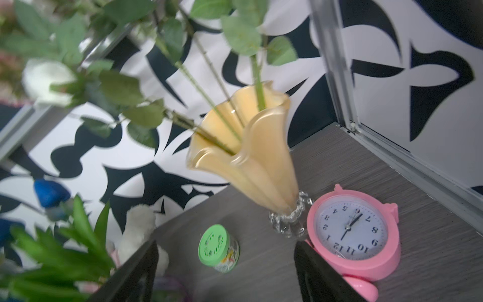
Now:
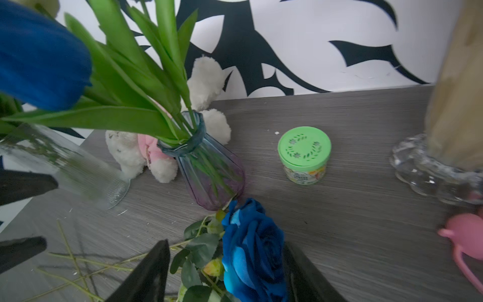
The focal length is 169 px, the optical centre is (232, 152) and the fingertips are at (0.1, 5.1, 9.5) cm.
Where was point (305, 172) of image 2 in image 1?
[220, 262]
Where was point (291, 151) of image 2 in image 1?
[207, 251]
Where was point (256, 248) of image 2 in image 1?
out of view
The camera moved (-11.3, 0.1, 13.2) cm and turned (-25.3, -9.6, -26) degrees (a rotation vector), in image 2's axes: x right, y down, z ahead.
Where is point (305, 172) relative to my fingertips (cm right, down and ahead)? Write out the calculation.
Match in image 1: (220, 262)
Lens distortion: small
Corrected for the turn = (220, 262) rotated by (25.3, 9.6, 26) degrees = (223, 169)
Shift in x = 223 - 305 = -82 px
Pixels from centre = 223 - 232 = -9 px
Depth = (focal length · move right - pixels from centre · move ahead) / shift = (169 · (-11.3) - (-9) · 13.2) / (-82) = (-1909.7 - (-118.8)) / (-82) = -1790.9 / (-82) = 21.8 cm
Right of the camera ≈ 9.5 cm
Down from the camera ≈ 2.4 cm
From the fingertips = (right, down, depth) - fingertips = (9.5, 2.4, 21.8) - (0.1, 5.1, 9.5) = (9.4, -2.7, 12.3) cm
Between the fingers? no
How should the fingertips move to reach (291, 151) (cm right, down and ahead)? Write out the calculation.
Match in image 1: (207, 251)
Lens distortion: small
Corrected for the turn = (207, 251) rotated by (25.3, 9.6, 26) degrees = (217, 156)
Shift in x = 217 - 291 = -74 px
Pixels from centre = 217 - 232 = -15 px
Depth = (focal length · move right - pixels from centre · move ahead) / shift = (169 · (-11.3) - (-15) · 13.2) / (-74) = (-1909.7 - (-198)) / (-74) = -1711.7 / (-74) = 23.1 cm
Right of the camera = (x - centre x) · depth / focal length = (291 - 232) · 23.1 / 169 = 8.1 cm
Down from the camera = (y - centre y) · depth / focal length = (151 - 152) · 23.1 / 169 = -0.1 cm
From the fingertips = (right, down, depth) - fingertips = (8.1, -0.1, 23.1) - (0.1, 5.1, 9.5) = (8.0, -5.2, 13.6) cm
Between the fingers? no
